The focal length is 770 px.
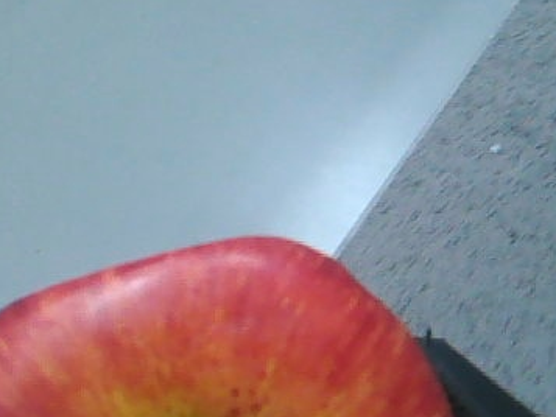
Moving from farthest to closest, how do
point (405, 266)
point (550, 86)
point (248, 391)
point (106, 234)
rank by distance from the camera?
1. point (106, 234)
2. point (550, 86)
3. point (405, 266)
4. point (248, 391)

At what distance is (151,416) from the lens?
0.083 m

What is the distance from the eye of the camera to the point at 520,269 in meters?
0.360

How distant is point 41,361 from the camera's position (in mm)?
83

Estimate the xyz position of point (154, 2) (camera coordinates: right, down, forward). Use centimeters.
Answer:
(-27.3, -46.1, 169.2)

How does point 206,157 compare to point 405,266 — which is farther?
point 206,157

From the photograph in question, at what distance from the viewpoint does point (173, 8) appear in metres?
1.684

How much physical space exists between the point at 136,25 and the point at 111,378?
164.8 centimetres

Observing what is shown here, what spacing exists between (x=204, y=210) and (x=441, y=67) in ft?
1.920

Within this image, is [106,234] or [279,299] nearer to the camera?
[279,299]

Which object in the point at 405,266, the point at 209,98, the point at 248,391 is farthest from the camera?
the point at 209,98

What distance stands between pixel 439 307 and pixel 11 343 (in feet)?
0.928

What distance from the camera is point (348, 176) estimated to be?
1.435m

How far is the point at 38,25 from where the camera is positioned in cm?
164.6

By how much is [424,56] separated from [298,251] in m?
1.577

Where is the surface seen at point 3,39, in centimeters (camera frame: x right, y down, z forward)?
(-59.1, -36.6, 162.0)

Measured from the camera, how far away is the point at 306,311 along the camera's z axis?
0.089 meters

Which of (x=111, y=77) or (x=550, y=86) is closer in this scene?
(x=550, y=86)

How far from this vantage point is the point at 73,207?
138.2 centimetres

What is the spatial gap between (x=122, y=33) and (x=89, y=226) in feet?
1.630

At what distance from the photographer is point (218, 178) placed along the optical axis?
1.428 metres

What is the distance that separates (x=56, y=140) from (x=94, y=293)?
1.445 meters

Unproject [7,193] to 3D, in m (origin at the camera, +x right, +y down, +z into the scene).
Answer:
(-0.502, -0.028, 1.394)
